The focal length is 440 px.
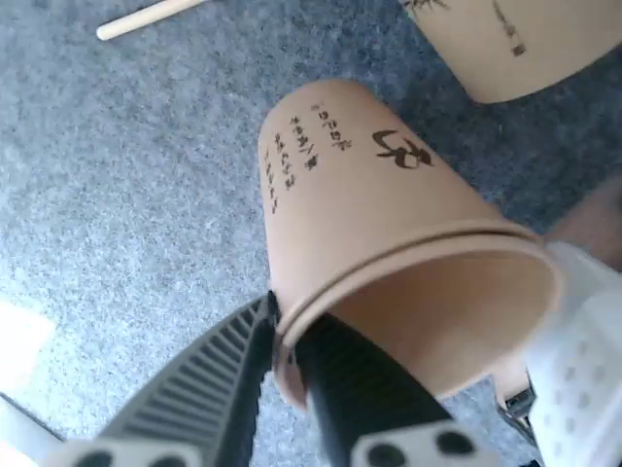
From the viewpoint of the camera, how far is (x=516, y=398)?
21.0 centimetres

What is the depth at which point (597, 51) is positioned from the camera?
112 millimetres

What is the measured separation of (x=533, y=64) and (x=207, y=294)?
0.179 meters

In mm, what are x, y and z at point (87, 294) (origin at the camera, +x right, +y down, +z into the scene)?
(-126, 34, 250)

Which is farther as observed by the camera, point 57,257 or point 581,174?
point 57,257

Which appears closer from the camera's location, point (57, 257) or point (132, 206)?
point (132, 206)

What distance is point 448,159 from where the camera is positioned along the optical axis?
18.2cm

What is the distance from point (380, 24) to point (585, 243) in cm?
12.1

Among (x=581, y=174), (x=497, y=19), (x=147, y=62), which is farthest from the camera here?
(x=147, y=62)

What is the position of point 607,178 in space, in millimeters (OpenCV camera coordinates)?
(116, -22, 171)

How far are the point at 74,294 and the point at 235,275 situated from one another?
102 mm

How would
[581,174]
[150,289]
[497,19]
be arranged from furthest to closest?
[150,289] → [581,174] → [497,19]

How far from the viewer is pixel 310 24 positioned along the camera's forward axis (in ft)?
0.568

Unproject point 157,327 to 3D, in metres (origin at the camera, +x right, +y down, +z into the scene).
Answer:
(-0.085, 0.052, 0.248)

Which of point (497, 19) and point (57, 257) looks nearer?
point (497, 19)

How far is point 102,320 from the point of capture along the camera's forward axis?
0.837 feet

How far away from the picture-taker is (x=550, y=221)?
181 mm

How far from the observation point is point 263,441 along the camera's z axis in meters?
0.261

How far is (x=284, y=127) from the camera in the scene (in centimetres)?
15.1

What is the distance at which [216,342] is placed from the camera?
0.350ft

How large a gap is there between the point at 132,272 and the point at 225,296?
54 millimetres

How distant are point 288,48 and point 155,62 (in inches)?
2.37

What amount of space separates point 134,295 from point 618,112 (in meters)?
0.239
